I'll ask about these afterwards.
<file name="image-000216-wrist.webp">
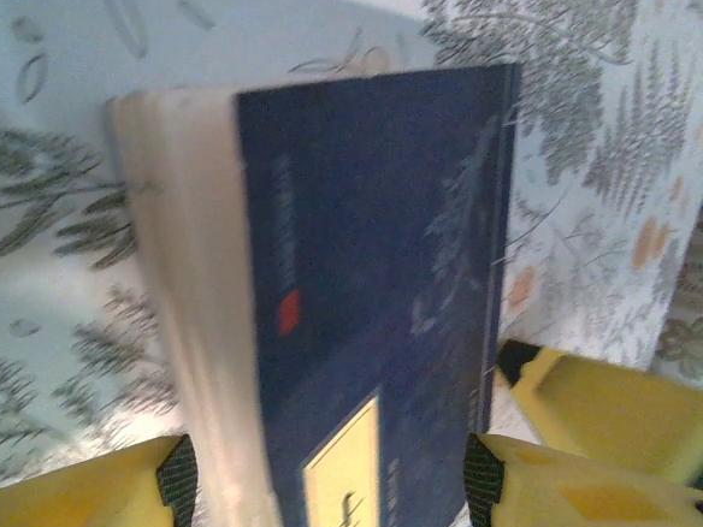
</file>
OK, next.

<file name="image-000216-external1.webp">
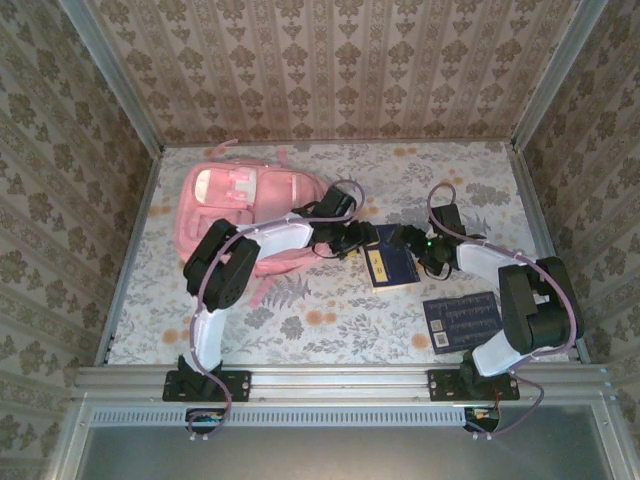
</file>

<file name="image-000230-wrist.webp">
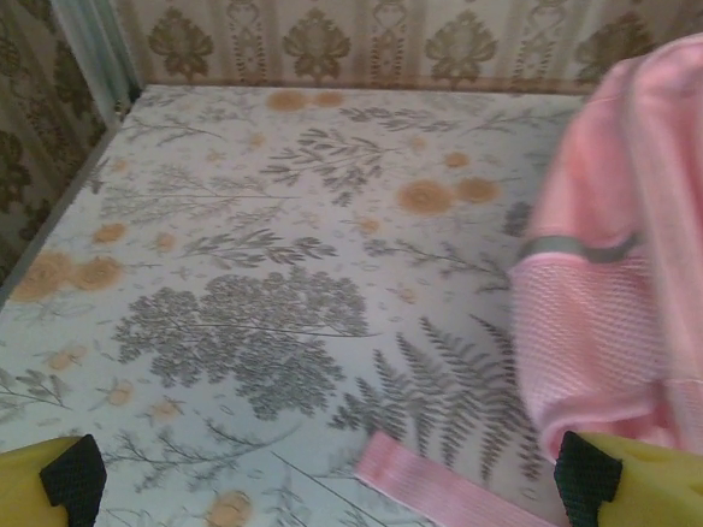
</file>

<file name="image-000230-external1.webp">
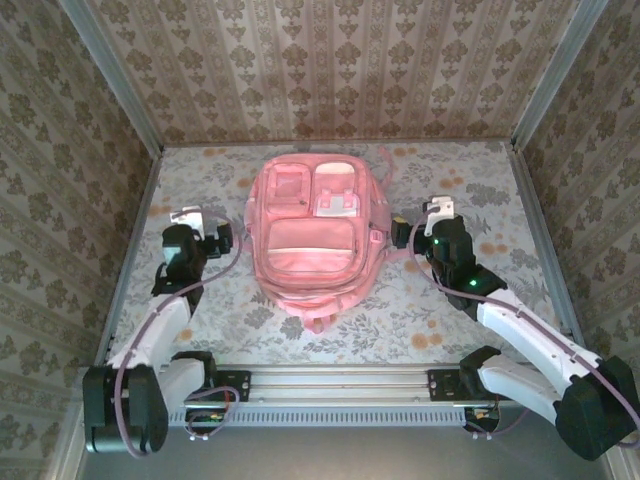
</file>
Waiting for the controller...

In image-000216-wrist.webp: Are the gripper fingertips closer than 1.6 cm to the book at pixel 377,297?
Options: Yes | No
No
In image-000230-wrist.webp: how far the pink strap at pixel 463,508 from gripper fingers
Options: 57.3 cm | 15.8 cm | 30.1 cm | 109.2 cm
15.8 cm
